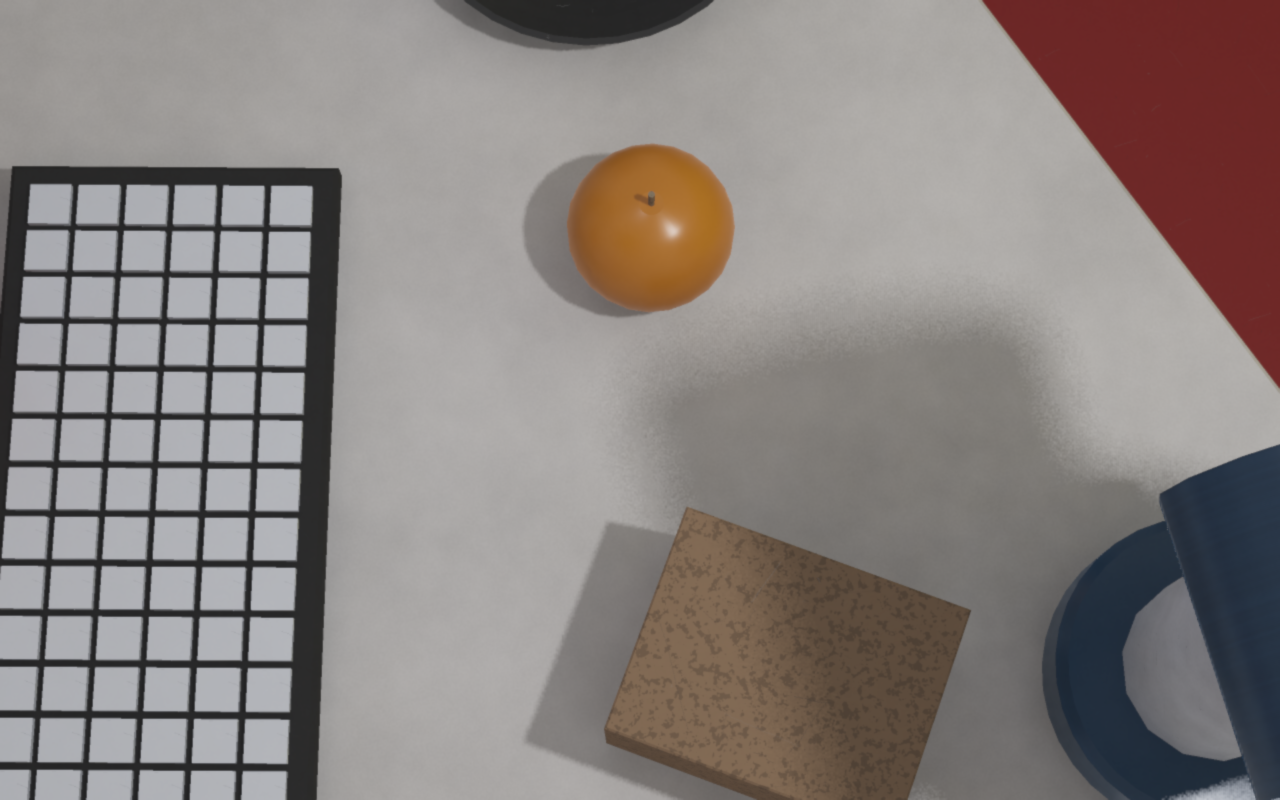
(1) How far into the scene is the surface at (844, 669), counting from the camera? No need to be exact.
Solution: The surface at (844, 669) has a depth from the camera of 76 cm.
(2) How far into the scene is the surface at (100, 327), counting from the camera? No need to be exact.
Solution: The surface at (100, 327) has a depth from the camera of 84 cm.
(3) How far into the scene is the surface at (111, 187), counting from the camera? No need to be exact.
Solution: The surface at (111, 187) has a depth from the camera of 85 cm.
(4) How far into the scene is the box near (784, 670), counting from the camera? No need to be exact.
Solution: The box near (784, 670) has a depth from the camera of 76 cm.
(5) How far into the scene is the keyboard near (165, 480), counting from the camera? No need to be exact.
Solution: The keyboard near (165, 480) has a depth from the camera of 82 cm.
(6) How far into the scene is the surface at (270, 280), counting from the camera? No need to be exact.
Solution: The surface at (270, 280) has a depth from the camera of 84 cm.
